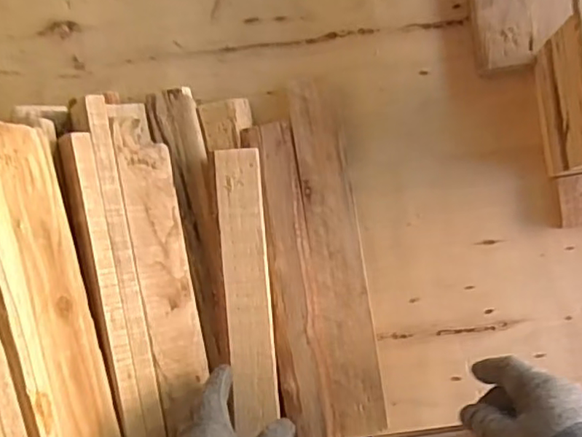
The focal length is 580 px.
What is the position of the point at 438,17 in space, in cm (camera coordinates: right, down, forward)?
(14.5, -19.5, 57.2)

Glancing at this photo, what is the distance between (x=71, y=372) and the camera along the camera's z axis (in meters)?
0.487

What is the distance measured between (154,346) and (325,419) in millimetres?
177

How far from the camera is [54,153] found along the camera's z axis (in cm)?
54.0

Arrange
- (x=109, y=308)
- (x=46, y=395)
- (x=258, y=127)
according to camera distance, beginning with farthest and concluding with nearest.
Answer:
(x=258, y=127) > (x=109, y=308) > (x=46, y=395)

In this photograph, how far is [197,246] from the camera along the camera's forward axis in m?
0.571

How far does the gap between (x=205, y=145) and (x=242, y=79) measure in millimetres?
79

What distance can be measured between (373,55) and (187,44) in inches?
7.34

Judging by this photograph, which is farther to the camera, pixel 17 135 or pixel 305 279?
pixel 305 279

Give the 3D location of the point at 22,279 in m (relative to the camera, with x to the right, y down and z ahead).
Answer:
(-0.209, 0.049, 0.469)

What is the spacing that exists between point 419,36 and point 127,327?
15.46 inches

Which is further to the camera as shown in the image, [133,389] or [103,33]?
[103,33]

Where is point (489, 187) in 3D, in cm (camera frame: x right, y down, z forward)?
(19.9, -3.0, 56.6)

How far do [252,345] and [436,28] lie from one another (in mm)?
357

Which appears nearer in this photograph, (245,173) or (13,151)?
(13,151)

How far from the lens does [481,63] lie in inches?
21.87

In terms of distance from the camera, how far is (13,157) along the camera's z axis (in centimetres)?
48.9

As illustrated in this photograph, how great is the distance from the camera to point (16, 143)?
49.4 cm

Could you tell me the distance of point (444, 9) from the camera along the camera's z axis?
0.572 meters

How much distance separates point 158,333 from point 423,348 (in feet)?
0.845

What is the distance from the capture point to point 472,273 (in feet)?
1.841

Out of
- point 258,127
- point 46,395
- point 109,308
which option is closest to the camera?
point 46,395

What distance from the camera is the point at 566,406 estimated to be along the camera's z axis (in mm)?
397
